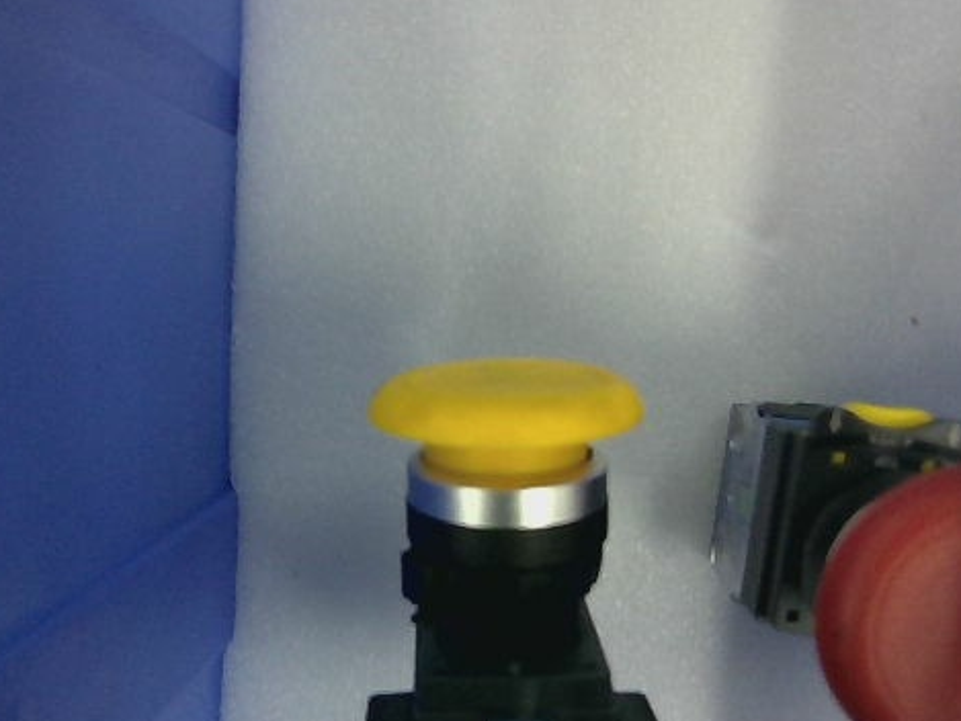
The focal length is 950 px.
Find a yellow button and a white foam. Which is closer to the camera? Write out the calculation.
Yellow button: at (488, 418), depth ≈ 13.3 cm
White foam: at (722, 160), depth ≈ 18.4 cm
Compare the depths: 13.3 < 18.4
Answer: yellow button
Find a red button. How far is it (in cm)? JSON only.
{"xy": [953, 590], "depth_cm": 11.1}
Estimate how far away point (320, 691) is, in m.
0.20
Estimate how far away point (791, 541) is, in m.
0.15
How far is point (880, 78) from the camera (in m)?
0.18
